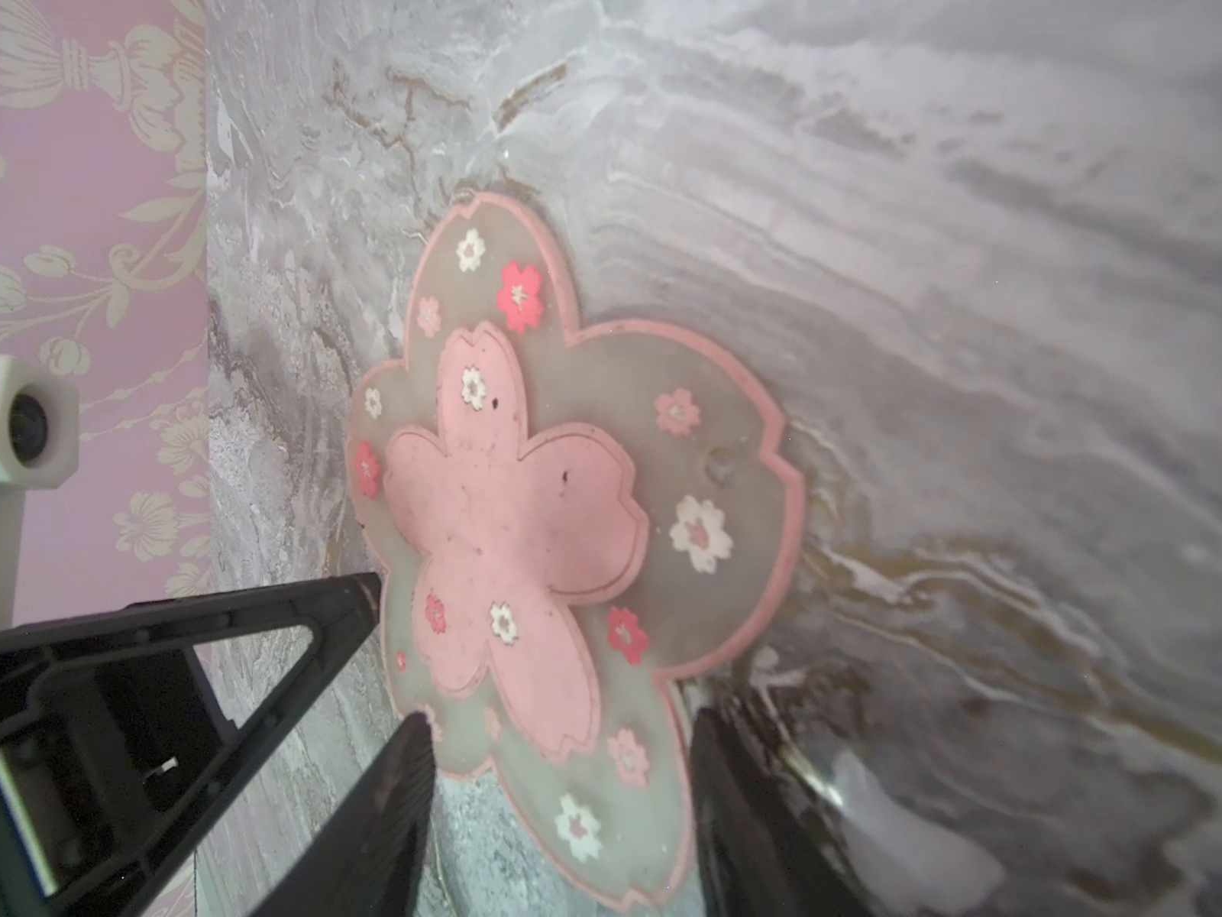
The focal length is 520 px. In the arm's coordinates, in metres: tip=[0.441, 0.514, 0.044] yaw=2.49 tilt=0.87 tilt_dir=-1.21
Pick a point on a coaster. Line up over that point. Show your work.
Coaster: at (516, 516)
Going straight down, the gripper lands at: (619, 698)
Error right in the picture ≈ -0.029 m
Error up in the picture ≈ 0.033 m
Picture right, in the arm's axes = (cos(yaw), sin(yaw)) = (cos(2.49), sin(2.49)) = (-0.795, 0.606)
Picture up, in the arm's axes = (-sin(yaw), cos(yaw)) = (-0.606, -0.795)
Move = error right × picture right + error up × picture up = -0.029 × (-0.795, 0.606) + 0.033 × (-0.606, -0.795) = (0.003, -0.044) m
New position = tip + move = (0.441, 0.514) + (0.003, -0.044) = (0.444, 0.470) m
Distance to move = √(0.003² + (-0.044)²) = 0.044 m
Lined up before moving (within 0.02 m)? 0.044 ≥ 0.02, so no
